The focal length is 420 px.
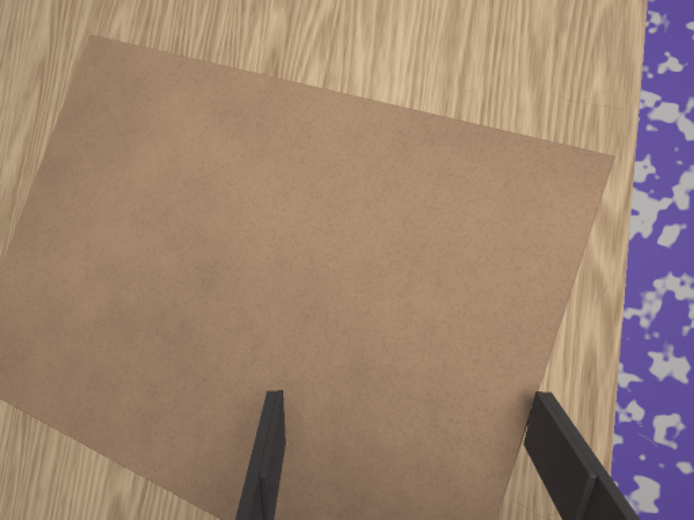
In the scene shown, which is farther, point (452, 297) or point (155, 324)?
point (155, 324)

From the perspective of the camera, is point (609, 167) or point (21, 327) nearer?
point (609, 167)

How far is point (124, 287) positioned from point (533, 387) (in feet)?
0.525

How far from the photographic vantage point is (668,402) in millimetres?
146

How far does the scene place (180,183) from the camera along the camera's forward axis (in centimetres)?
17.3

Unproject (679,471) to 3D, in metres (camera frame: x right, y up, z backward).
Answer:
(0.113, -0.072, -0.143)

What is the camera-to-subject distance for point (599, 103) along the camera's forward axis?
16.1 cm

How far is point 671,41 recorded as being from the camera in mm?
159

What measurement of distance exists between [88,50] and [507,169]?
19.2cm

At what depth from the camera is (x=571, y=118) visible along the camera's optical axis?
163mm

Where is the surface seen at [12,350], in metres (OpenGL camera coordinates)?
(-0.145, -0.039, -0.182)

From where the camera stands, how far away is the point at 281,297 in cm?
15.8

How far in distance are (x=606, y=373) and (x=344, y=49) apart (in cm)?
16.8

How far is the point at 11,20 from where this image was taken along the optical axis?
0.234m

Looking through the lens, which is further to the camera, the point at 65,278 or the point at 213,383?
the point at 65,278

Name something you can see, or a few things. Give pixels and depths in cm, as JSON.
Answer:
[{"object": "box", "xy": [290, 283], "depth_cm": 15.8}]

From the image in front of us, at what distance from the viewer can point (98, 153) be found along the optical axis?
7.26 inches

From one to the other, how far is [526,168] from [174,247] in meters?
0.137
